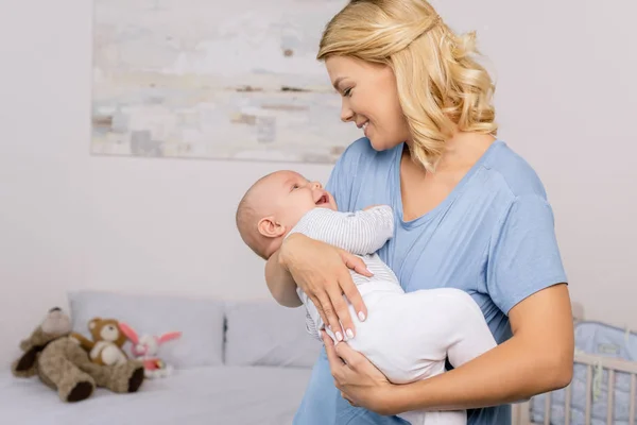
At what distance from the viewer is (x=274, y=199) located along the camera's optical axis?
1.54 meters

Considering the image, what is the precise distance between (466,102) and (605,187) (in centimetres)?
215

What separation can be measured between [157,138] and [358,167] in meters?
2.29

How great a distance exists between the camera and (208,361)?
342 cm

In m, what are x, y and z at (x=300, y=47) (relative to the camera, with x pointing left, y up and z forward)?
(0.09, 0.80, 3.63)

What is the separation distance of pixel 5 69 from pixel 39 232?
798 millimetres

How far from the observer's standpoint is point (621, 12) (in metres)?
3.19

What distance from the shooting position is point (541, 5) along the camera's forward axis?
3.36 meters

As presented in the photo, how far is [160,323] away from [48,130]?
1.10 m

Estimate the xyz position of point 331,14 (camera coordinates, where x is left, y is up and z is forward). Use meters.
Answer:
(-0.06, 0.97, 3.63)

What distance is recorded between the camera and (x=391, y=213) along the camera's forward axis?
1379mm

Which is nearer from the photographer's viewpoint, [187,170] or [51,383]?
[51,383]

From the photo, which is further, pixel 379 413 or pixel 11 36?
pixel 11 36

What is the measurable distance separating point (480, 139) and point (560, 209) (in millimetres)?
2145

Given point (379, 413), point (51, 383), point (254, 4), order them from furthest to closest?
1. point (254, 4)
2. point (51, 383)
3. point (379, 413)

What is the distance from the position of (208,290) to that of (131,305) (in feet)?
1.27

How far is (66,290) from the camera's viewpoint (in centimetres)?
365

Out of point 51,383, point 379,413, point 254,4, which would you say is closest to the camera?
point 379,413

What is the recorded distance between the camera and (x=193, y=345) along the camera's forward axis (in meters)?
3.41

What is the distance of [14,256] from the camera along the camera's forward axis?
360 cm

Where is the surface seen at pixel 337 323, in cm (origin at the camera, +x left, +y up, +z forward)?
(-3, -19, 127)

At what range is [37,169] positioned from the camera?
11.8ft

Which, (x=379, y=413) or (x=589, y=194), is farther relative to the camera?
(x=589, y=194)
